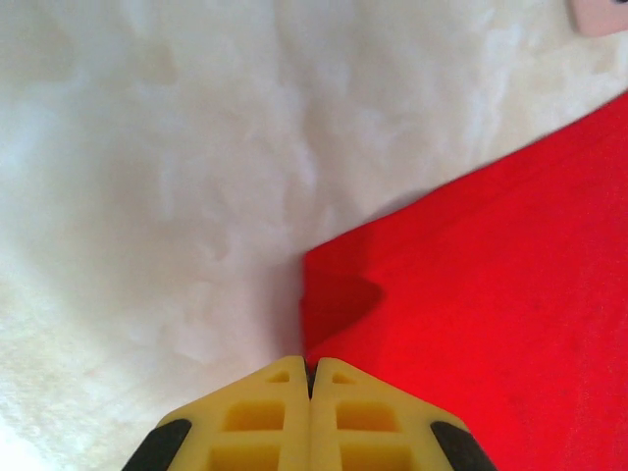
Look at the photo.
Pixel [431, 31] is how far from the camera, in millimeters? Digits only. 145
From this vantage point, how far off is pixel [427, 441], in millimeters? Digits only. 59
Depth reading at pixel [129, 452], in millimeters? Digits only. 120
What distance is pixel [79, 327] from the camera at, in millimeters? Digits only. 108
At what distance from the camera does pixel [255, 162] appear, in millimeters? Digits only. 123
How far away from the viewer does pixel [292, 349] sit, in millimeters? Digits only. 140
